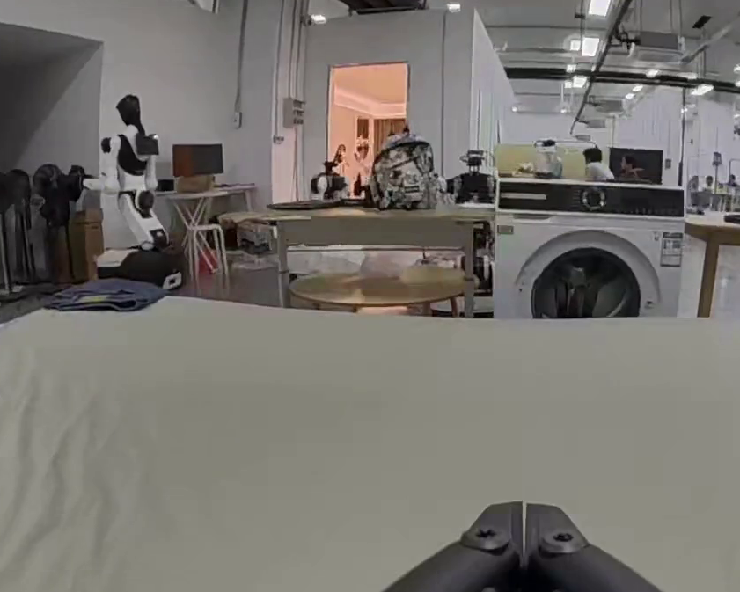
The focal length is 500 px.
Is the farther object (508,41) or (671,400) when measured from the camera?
(508,41)

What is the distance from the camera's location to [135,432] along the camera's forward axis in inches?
23.19

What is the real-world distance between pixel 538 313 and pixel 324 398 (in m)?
1.023

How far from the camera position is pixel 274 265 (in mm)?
5177

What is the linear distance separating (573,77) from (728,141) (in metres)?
2.823

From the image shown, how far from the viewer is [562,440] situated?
52.1 cm

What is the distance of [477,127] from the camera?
6596 millimetres

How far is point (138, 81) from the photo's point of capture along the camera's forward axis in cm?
497.3

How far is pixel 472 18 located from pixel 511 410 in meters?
6.534

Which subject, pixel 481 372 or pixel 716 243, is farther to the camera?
pixel 716 243

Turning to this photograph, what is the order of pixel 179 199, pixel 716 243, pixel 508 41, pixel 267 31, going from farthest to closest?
pixel 508 41 > pixel 267 31 > pixel 179 199 > pixel 716 243

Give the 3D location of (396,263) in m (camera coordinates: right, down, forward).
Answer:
(0.116, -0.145, 2.252)

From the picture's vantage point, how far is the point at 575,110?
7.476 metres

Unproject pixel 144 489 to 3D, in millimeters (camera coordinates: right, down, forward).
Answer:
(-245, 194, 478)

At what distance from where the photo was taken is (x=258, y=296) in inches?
151.81

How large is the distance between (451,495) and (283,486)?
0.168m

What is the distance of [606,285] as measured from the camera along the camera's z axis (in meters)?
1.440

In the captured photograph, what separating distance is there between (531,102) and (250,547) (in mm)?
8808

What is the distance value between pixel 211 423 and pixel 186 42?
20.403ft

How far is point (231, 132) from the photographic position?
6.301m

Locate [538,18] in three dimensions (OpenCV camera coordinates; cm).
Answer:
(275.5, -509.1, 780.2)

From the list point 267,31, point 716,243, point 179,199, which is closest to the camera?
point 716,243
